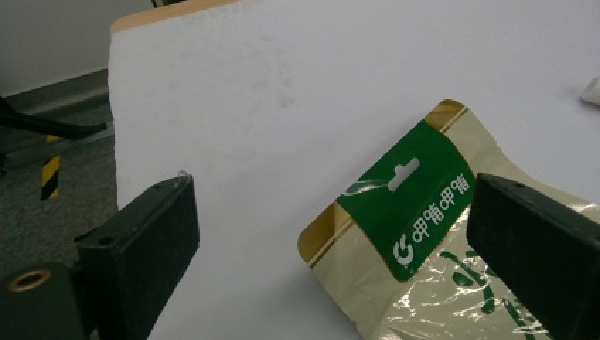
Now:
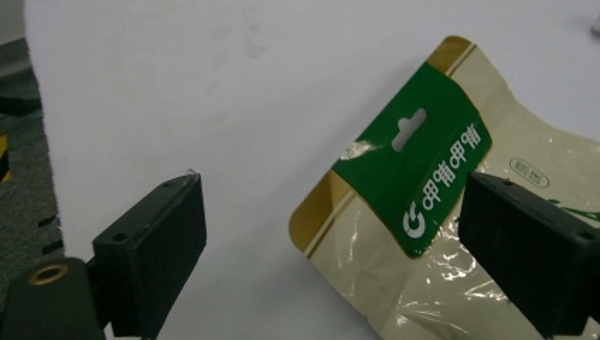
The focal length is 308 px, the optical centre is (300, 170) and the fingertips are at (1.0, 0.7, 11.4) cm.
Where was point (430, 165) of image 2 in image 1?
[421, 205]
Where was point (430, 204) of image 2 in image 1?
[419, 238]
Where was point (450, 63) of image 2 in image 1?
[445, 121]
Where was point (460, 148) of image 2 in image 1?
[450, 192]
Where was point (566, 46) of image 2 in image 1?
[557, 111]
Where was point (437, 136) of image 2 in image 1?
[429, 182]
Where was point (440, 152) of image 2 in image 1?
[431, 195]
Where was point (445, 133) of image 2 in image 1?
[436, 180]
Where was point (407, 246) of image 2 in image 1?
[395, 270]
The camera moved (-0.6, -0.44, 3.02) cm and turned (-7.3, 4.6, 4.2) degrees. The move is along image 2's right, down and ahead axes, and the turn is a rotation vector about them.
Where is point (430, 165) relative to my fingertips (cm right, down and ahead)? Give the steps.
Match in image 1: (421, 205)
Lens distortion: small
With the camera's turn undone = (421, 205) rotated by (7.3, -4.6, -4.2) degrees = (394, 157)
Parallax in x = 394 − 430 = -36 px
Pixels from centre = 394 − 300 = 94 px
Depth = (focal length × move right − pixels from centre × move ahead) ÷ parallax = (308 × (-0.6) − 94 × 3.02) ÷ (-36) = (-184.8 − 283.88) ÷ (-36) = -468.68 ÷ (-36) = 13.0 cm
Right of the camera = (x − centre x) × depth ÷ focal length = (430 − 300) × 13.0 ÷ 308 = 5.5 cm
Down from the camera = (y − centre y) × depth ÷ focal length = (165 − 170) × 13.0 ÷ 308 = -0.2 cm
Offset = (right, down, depth) − fingertips = (5.5, -0.2, 13.0) − (1.0, 0.7, 11.4) = (4.5, -0.9, 1.6) cm
Between the fingers? no
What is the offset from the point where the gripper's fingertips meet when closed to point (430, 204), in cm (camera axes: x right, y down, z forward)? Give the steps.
Match in image 1: (419, 238)
Lens distortion: small
With the camera's turn undone = (419, 238) rotated by (7.3, -4.6, -4.2) degrees = (393, 189)
Parallax in x = 393 − 430 = -37 px
Pixels from centre = 393 − 300 = 93 px
Depth = (focal length × move right − pixels from centre × move ahead) ÷ parallax = (308 × (-0.6) − 93 × 3.02) ÷ (-37) = (-184.8 − 280.86) ÷ (-37) = -465.66 ÷ (-37) = 12.6 cm
Right of the camera = (x − centre x) × depth ÷ focal length = (430 − 300) × 12.6 ÷ 308 = 5.3 cm
Down from the camera = (y − centre y) × depth ÷ focal length = (204 − 170) × 12.6 ÷ 308 = 1.4 cm
Offset = (right, down, depth) − fingertips = (5.3, 1.4, 12.6) − (1.0, 0.7, 11.4) = (4.3, 0.7, 1.2) cm
Between the fingers? maybe
